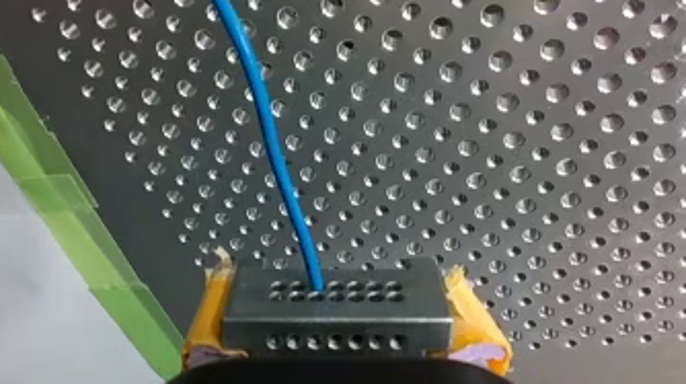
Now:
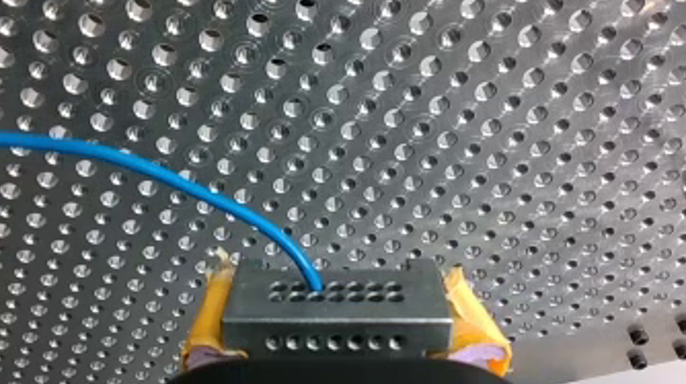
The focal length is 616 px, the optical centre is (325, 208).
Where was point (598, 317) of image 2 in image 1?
out of view
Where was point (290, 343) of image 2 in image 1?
moved
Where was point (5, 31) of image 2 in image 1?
out of view
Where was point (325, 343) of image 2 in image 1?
moved
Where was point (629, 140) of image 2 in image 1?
out of view
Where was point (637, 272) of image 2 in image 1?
out of view
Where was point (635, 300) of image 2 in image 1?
out of view
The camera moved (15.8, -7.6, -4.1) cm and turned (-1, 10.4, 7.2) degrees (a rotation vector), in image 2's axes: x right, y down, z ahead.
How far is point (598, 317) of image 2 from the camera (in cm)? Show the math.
Match in image 1: out of view, so can't triangulate
Depth by eye ~ 38.2 cm
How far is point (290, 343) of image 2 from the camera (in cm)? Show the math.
Match in image 1: it moved, so can't triangulate
Depth by eye ~ 11.2 cm
